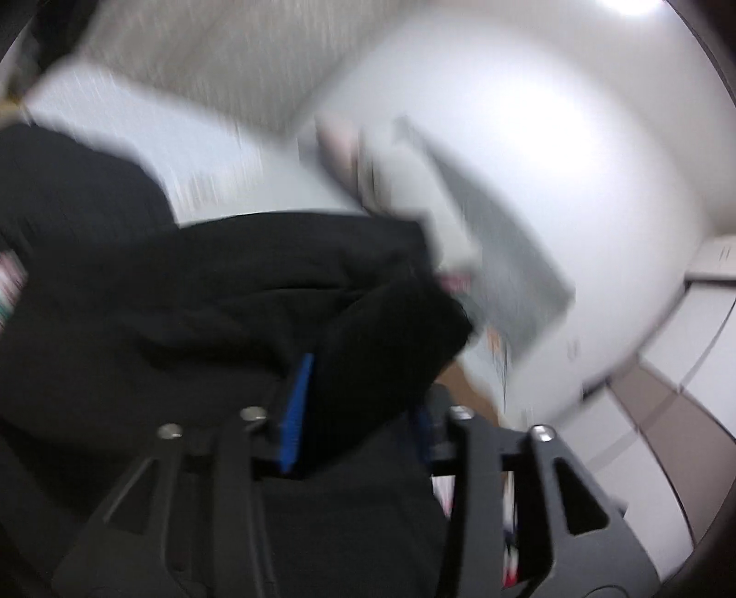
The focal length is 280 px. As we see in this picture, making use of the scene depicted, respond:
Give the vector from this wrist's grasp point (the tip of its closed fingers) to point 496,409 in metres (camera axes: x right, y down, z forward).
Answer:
(0.414, 0.320, 0.601)

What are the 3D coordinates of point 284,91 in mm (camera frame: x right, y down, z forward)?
(-567, -1529, 1723)

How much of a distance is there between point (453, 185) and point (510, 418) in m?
1.58

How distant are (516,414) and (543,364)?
402 millimetres

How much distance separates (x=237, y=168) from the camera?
0.76 meters

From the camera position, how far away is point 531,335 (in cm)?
150.7

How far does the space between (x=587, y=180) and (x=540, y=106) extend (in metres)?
0.62

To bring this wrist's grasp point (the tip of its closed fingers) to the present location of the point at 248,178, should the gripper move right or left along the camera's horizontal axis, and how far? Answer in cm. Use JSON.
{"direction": "left", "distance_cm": 33.4}

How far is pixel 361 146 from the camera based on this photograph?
1291 millimetres

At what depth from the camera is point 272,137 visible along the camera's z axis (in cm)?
203.9

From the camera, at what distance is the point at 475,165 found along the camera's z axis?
1.66 metres

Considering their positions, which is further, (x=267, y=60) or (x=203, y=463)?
(x=267, y=60)

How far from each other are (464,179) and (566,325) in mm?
1188

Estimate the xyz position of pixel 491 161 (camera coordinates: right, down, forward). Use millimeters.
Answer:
(883, -869, 1605)

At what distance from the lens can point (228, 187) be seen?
25.02 inches

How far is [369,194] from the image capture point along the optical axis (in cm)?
136.5

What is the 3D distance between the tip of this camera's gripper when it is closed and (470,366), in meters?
1.00

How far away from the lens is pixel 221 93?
4.588ft

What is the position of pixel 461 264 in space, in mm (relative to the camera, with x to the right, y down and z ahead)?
(514, -138, 1367)

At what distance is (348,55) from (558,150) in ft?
5.81

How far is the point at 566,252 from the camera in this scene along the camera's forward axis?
1.45 meters

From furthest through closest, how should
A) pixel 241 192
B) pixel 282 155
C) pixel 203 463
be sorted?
pixel 282 155 → pixel 241 192 → pixel 203 463

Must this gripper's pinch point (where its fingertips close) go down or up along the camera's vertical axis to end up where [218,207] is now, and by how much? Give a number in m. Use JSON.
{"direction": "up", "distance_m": 0.220}

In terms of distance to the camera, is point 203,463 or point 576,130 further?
point 576,130

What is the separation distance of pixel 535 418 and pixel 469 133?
206.6 centimetres

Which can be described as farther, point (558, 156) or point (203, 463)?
point (558, 156)

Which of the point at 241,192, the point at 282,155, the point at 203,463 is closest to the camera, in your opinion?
the point at 203,463
